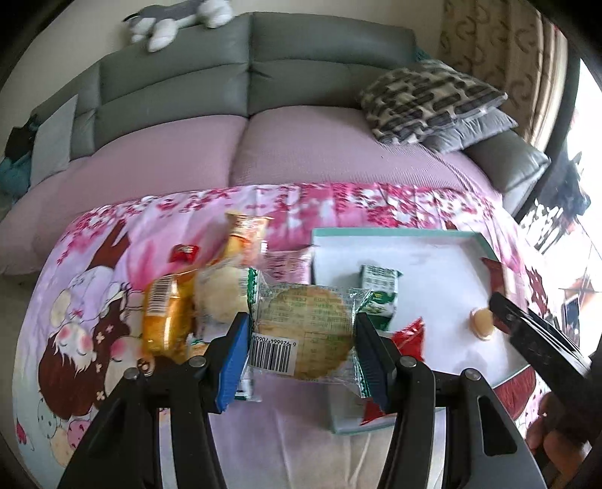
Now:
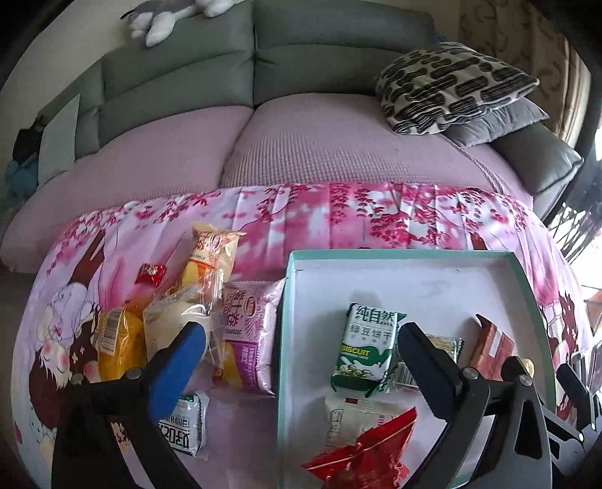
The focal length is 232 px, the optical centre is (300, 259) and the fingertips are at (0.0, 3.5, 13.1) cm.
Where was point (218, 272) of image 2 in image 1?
[259, 244]
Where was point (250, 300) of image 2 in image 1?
[291, 260]
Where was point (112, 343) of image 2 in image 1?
[162, 306]
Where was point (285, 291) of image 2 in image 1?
[314, 255]
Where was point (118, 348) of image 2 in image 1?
[168, 309]
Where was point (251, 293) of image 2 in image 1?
[290, 256]
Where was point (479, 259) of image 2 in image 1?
[454, 237]
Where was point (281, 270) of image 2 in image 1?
[303, 245]
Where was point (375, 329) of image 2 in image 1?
[382, 280]
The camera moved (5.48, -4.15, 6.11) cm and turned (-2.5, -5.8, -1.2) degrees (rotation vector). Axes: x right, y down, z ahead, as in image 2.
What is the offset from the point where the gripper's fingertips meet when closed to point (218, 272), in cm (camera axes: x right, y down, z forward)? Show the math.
Same point in image 1: (259, 244)
Lens distortion: small
Without the rotation = (259, 244) rotated by (2.5, 5.8, 1.2) degrees = (283, 233)
Parallax in x = 283 - 218 = 65 px
Pixels from centre = 283 - 300 = -17 px
Depth = (focal length * move right - pixels from centre * move ahead) / parallax = (232 * 5.48 - (-17) * 6.11) / 65 = (1271.36 - (-103.87)) / 65 = 1375.23 / 65 = 21.2 cm
Right of the camera ~ -7.8 cm
Down from the camera ~ 1.3 cm
From the fingertips = (right, down, depth) - fingertips = (-7.8, 1.3, 21.2) - (0.0, 3.5, 13.1) = (-7.8, -2.2, 8.1) cm
Between the fingers? no
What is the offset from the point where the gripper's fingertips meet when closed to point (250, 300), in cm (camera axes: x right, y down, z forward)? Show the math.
Same point in image 1: (291, 260)
Lens distortion: small
Without the rotation = (291, 260) rotated by (2.5, 5.8, 1.2) degrees = (315, 250)
Parallax in x = 315 - 250 = 65 px
Pixels from centre = 315 - 300 = 15 px
Depth = (focal length * move right - pixels from centre * move ahead) / parallax = (232 * 5.48 - 15 * 6.11) / 65 = (1271.36 - 91.65) / 65 = 1179.71 / 65 = 18.1 cm
Right of the camera = (x - centre x) * depth / focal length = (250 - 300) * 18.1 / 232 = -3.9 cm
Down from the camera = (y - centre y) * depth / focal length = (300 - 259) * 18.1 / 232 = 3.2 cm
From the fingertips = (right, down, depth) - fingertips = (-3.9, 3.2, 18.1) - (0.0, 3.5, 13.1) = (-3.9, -0.3, 5.0) cm
Between the fingers? no
